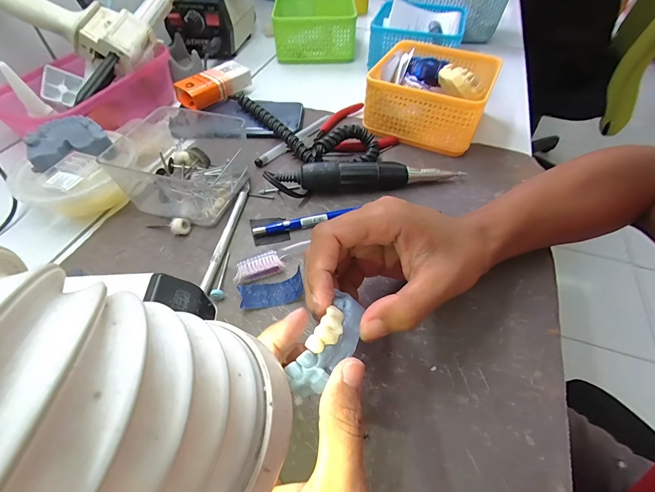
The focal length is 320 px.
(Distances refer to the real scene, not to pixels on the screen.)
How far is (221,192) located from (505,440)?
0.299m

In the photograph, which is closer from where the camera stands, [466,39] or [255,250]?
[255,250]

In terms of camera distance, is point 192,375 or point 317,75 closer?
point 192,375

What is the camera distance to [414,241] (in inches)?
7.51

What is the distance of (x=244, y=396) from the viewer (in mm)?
89

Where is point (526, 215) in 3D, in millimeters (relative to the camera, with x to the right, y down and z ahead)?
(148, -23, 243)

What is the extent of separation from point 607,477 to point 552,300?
0.908ft

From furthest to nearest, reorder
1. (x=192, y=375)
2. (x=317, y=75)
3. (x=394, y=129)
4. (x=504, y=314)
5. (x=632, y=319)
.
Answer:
(x=632, y=319), (x=317, y=75), (x=394, y=129), (x=504, y=314), (x=192, y=375)

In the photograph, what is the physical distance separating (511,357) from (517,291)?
5.8cm

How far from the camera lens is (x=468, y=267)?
196mm

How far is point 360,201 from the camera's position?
0.325 m

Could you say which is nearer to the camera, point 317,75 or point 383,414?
point 383,414

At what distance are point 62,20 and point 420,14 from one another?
17.96 inches

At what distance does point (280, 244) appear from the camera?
0.291 m

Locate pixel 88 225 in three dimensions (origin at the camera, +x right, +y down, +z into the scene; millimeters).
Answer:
(-229, -20, 311)

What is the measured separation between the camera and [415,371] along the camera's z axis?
221mm

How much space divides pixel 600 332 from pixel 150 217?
1309 millimetres

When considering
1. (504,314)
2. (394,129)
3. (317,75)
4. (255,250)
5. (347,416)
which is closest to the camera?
(347,416)

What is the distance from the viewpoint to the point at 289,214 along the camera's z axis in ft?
1.033

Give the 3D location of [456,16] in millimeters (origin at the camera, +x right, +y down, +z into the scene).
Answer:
(189, -338, 477)

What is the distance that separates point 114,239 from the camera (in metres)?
0.294

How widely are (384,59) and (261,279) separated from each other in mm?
295

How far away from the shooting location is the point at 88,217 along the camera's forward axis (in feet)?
1.013
